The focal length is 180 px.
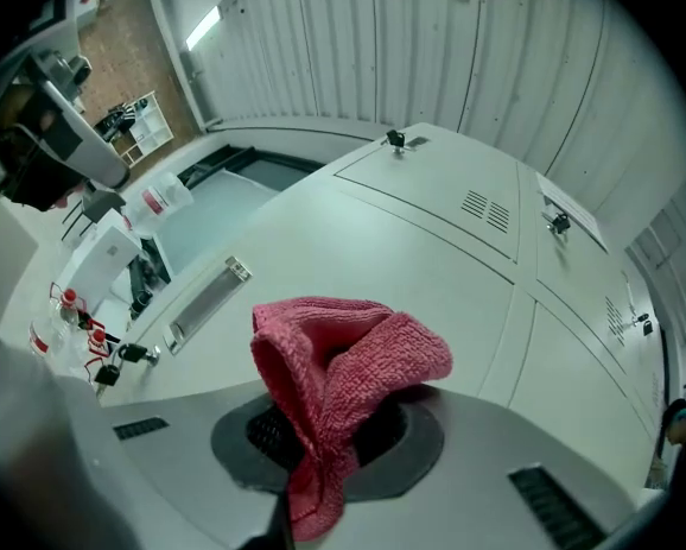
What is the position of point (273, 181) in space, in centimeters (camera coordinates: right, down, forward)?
(-81.5, -112.4, 191.9)

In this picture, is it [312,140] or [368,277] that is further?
[312,140]

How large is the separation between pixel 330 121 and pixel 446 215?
82.59 inches

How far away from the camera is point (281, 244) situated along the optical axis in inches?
6.83

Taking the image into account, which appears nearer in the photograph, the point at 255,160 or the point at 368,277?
the point at 368,277

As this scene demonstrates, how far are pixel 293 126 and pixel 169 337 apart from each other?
2441 millimetres

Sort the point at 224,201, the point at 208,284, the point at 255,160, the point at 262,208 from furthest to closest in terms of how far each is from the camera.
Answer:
the point at 255,160 → the point at 224,201 → the point at 262,208 → the point at 208,284

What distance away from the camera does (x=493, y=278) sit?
0.476 ft

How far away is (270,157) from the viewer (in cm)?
222.1

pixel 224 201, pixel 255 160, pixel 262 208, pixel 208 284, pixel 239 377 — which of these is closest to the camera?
pixel 239 377

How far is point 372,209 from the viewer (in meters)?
0.197

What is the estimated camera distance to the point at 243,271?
157 millimetres

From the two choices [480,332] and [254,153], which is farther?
[254,153]

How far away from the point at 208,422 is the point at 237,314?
106mm

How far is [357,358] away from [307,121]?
2449 mm

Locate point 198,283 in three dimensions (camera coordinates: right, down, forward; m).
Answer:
(-0.146, 0.008, 0.152)

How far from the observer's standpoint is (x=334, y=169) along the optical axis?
0.254 m

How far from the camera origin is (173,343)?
118mm

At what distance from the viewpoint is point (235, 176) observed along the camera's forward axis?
198.8cm

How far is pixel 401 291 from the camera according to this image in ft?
0.466

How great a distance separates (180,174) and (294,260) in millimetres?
3963

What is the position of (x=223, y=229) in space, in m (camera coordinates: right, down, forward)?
(-1.081, -0.419, 1.424)

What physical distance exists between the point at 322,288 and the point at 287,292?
1.15 inches
